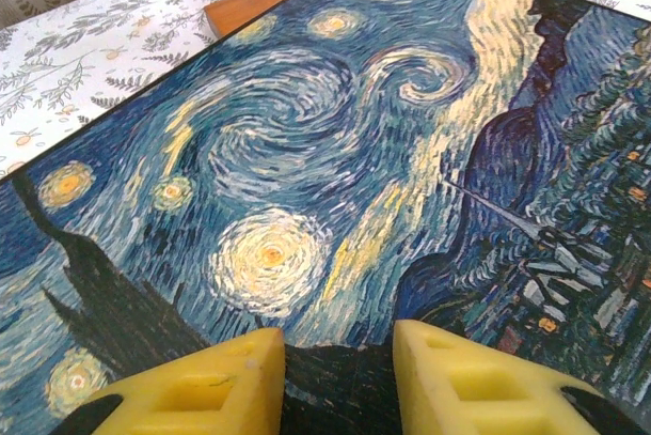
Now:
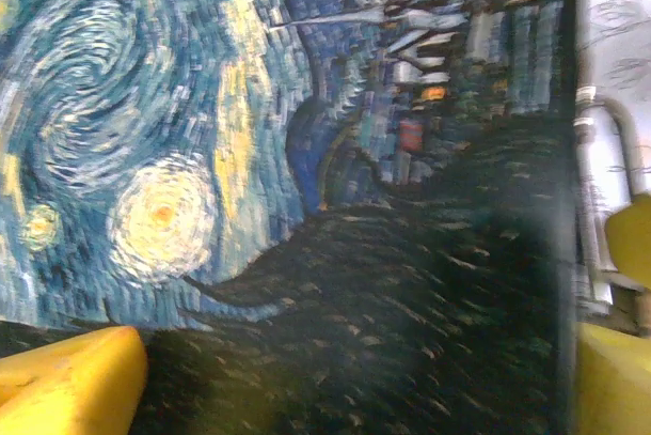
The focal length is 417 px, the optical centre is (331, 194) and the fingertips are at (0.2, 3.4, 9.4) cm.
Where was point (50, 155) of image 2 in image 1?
[216, 148]
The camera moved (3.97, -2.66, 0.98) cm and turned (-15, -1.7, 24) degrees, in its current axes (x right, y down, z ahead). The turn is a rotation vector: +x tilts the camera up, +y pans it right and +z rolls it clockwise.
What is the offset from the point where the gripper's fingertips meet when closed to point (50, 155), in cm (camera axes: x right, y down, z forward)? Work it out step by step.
Same point in image 1: (216, 148)
Lens distortion: small
Without the rotation = (216, 148) rotated by (15, 1.7, -24) degrees = (191, 88)
Shift in x = 191 - 50 = 141 px
Pixels from centre = 191 - 331 = -140 px
Depth = (focal length × move right - pixels from centre × move ahead) / shift = (417 × 3.97 - (-140) × 0.98) / 141 = (1655.49 - (-137.2)) / 141 = 1792.69 / 141 = 12.7 cm
Right of the camera = (x - centre x) × depth / focal length = (50 - 331) × 12.7 / 417 = -8.6 cm
Down from the camera = (y - centre y) × depth / focal length = (155 - 194) × 12.7 / 417 = -1.2 cm
From the fingertips = (right, down, depth) - fingertips = (-8.6, -1.2, 12.7) - (0.2, 3.4, 9.4) = (-8.8, -4.6, 3.3) cm
Between the fingers? no
